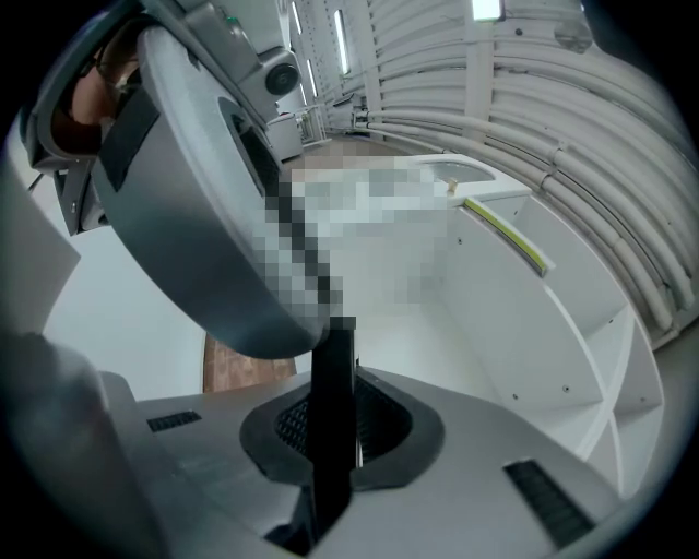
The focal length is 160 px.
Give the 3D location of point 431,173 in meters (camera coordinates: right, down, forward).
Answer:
(0.206, -0.277, 0.349)

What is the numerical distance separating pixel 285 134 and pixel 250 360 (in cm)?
243.5

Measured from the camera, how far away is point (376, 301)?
1.417ft

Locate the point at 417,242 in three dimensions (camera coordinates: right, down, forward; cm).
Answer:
(13.3, -7.8, 30.9)

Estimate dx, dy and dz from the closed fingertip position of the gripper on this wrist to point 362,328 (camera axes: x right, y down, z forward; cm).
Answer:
(3.6, 6.2, 29.8)

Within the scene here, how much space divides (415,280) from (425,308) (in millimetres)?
79

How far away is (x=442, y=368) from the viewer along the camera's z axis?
0.318 meters

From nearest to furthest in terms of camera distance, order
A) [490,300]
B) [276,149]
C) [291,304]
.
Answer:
[291,304]
[490,300]
[276,149]

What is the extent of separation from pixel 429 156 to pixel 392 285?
43.9 centimetres

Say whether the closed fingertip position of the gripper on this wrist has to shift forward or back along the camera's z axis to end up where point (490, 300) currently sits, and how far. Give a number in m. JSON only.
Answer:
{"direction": "forward", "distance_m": 0.143}

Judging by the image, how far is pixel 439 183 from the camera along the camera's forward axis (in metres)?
0.286

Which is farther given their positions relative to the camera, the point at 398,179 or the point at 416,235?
the point at 398,179

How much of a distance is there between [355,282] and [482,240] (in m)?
0.248

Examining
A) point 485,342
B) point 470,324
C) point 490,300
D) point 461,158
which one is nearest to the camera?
point 490,300

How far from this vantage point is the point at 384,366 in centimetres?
34.4

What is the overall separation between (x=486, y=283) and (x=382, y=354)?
0.862ft

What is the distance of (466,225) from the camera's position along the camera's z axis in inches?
10.05

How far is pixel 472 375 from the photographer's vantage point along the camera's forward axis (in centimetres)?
29.4

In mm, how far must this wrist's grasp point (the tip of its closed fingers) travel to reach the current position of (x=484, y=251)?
291

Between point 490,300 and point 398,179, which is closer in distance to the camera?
point 490,300

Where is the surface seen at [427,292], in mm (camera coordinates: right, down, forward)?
(213, 28, 431)

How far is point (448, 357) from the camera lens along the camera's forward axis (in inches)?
12.93

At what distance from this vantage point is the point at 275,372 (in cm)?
42.1

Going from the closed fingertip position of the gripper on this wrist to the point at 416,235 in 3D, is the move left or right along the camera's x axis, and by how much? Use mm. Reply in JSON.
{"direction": "right", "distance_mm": 132}

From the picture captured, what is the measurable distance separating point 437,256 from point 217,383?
2.494 ft

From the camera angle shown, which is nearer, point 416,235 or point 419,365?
point 416,235

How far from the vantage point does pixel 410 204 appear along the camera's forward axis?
0.253 metres
